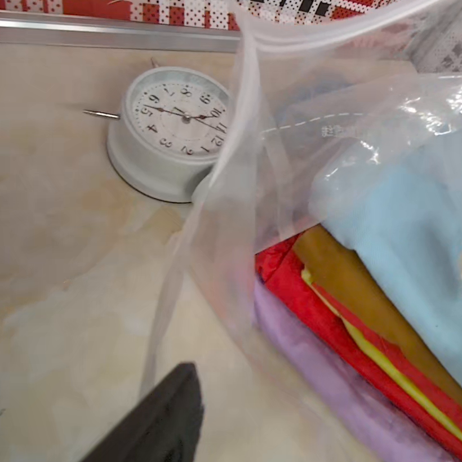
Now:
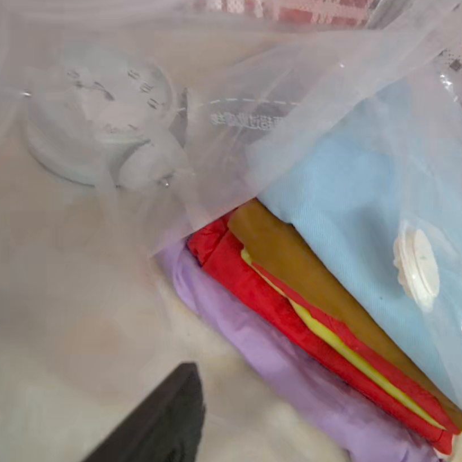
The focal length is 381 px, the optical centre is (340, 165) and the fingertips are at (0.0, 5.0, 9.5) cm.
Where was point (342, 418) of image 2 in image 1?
[390, 436]
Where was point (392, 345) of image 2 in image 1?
[443, 371]
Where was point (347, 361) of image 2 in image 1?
[395, 383]
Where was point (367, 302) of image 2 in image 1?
[422, 329]
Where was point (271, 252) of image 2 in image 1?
[332, 275]
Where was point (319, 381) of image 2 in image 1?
[368, 400]
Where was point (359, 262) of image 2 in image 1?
[417, 291]
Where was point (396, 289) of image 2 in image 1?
[451, 319]
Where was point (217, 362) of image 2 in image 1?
[274, 374]
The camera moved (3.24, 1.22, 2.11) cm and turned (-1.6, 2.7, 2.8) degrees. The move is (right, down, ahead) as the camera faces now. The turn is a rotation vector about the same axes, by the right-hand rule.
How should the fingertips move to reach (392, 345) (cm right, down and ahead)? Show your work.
Same point in image 1: (443, 371)
Lens distortion: small
Corrected for the turn = (443, 371) rotated by (1.6, -2.7, -2.8) degrees = (432, 350)
Disparity in x = 432 - 392 = 40 px
Pixels from centre = 432 - 340 = 92 px
Depth = (focal length · move right - pixels from centre · move ahead) / disparity = (381 · 3.24 - 92 · 2.11) / 40 = (1234.44 - 194.12) / 40 = 1040.32 / 40 = 26.0 cm
Right of the camera ≈ 3.6 cm
Down from the camera ≈ 11.5 cm
From the fingertips = (right, down, depth) - fingertips = (3.6, 11.5, 26.0) - (0.0, 5.0, 9.5) = (3.6, 6.5, 16.5) cm
Would the fingertips close on that exact spot? no
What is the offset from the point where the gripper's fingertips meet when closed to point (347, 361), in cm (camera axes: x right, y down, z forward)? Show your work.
Same point in image 1: (395, 383)
Lens distortion: small
Corrected for the turn = (395, 383) rotated by (1.6, -2.7, -2.8) degrees = (386, 365)
Disparity in x = 386 - 347 = 39 px
Pixels from centre = 386 - 340 = 46 px
Depth = (focal length · move right - pixels from centre · move ahead) / disparity = (381 · 3.24 - 46 · 2.11) / 39 = (1234.44 - 97.06) / 39 = 1137.38 / 39 = 29.2 cm
Right of the camera ≈ 0.6 cm
Down from the camera ≈ 14.1 cm
From the fingertips = (right, down, depth) - fingertips = (0.6, 14.1, 29.2) - (0.0, 5.0, 9.5) = (0.6, 9.1, 19.7) cm
Would the fingertips close on that exact spot? no
